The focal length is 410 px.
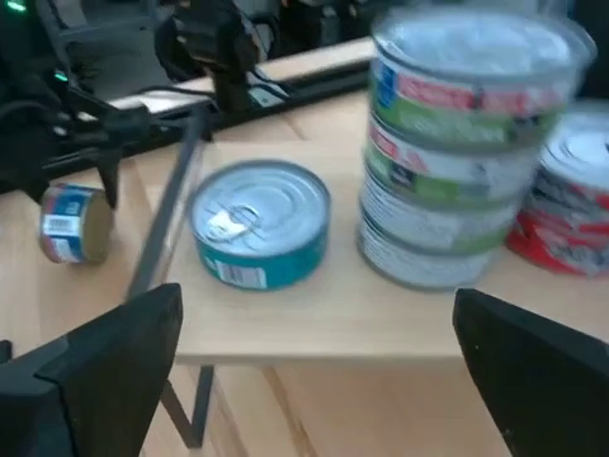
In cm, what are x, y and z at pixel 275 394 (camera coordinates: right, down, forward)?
(-2.4, 13.9, 34.1)

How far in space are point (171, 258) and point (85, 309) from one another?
0.687 feet

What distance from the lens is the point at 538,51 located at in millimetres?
159

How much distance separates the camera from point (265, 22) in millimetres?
2302

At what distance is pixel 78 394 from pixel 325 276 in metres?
0.190

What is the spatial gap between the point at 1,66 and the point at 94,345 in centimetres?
35.1

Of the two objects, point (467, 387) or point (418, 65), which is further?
point (467, 387)

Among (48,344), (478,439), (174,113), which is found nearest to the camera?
(48,344)

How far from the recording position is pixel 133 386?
77mm

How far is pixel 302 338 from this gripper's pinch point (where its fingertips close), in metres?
0.112

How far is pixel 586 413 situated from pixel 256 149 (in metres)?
0.286

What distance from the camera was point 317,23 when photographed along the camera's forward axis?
207.4 cm

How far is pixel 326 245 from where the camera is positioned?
0.252 metres

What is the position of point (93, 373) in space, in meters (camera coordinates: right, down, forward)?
(-0.034, 0.023, 0.063)

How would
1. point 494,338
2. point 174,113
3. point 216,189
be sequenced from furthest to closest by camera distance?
point 174,113
point 216,189
point 494,338

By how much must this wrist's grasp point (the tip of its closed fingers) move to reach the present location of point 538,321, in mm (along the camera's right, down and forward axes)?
(43, 0, -24)

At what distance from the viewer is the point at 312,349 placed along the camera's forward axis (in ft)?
0.689

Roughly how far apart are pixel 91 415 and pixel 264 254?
153 millimetres

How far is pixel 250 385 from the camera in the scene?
0.346 metres

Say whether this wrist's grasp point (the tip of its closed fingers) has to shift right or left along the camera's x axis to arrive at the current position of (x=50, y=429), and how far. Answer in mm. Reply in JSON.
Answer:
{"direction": "left", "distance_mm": 39}

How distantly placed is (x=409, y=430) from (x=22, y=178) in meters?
0.392

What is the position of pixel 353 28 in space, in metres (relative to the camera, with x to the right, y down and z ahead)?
(0.254, -1.052, 2.172)

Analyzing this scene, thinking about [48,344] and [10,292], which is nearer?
[48,344]

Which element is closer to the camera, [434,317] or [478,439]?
[434,317]

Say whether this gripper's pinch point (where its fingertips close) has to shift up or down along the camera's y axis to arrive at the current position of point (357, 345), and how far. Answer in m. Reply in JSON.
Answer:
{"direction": "down", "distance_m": 0.041}

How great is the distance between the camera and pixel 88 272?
1.408 ft

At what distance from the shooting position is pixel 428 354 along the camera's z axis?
8.24 inches
